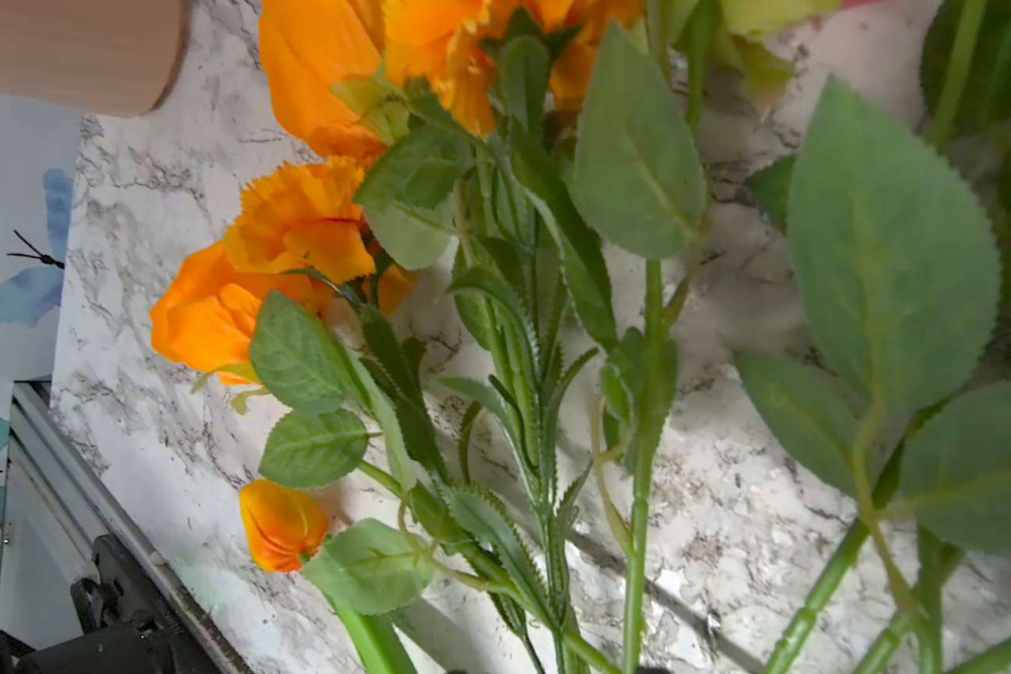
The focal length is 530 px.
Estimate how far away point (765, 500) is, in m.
0.162
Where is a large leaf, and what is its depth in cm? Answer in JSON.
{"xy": [639, 175], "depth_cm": 12.3}
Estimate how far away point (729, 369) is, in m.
0.165
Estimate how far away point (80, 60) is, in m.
0.278
